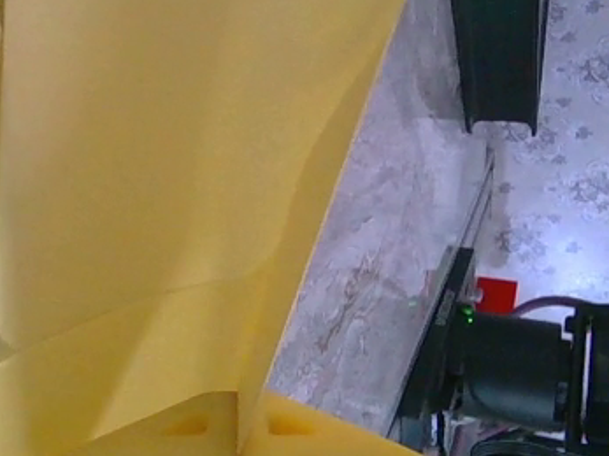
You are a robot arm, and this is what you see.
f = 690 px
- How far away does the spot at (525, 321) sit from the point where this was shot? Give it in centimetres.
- Approximately 42 centimetres
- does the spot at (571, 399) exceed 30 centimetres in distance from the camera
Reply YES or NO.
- YES
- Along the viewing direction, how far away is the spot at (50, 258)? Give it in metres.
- Approximately 0.08 metres
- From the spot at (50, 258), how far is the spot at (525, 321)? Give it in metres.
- Approximately 0.38 metres
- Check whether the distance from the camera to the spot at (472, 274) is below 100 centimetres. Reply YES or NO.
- YES
